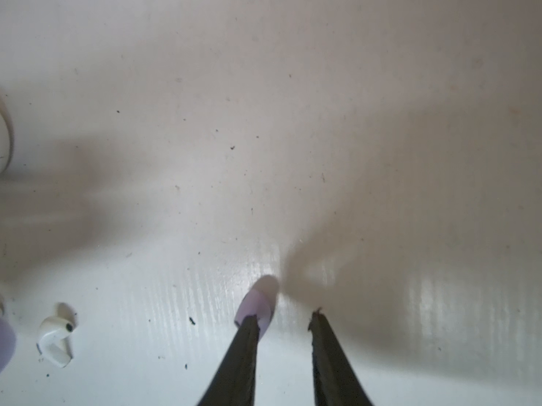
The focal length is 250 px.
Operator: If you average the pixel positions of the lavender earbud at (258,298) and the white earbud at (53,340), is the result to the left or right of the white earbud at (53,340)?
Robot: right
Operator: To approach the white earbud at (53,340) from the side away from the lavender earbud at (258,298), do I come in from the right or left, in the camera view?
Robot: left
